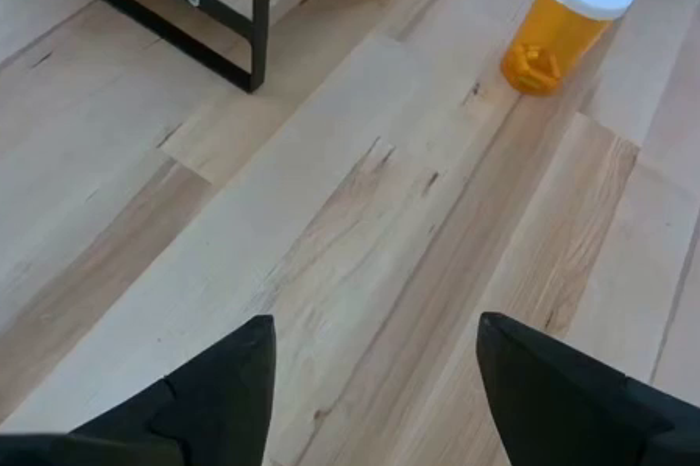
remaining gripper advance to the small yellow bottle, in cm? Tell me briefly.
17.9 cm or so.
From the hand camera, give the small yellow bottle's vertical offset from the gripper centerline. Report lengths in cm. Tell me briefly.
About 8.7 cm up.
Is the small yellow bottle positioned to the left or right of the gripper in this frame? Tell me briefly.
Right, as far as I can tell.
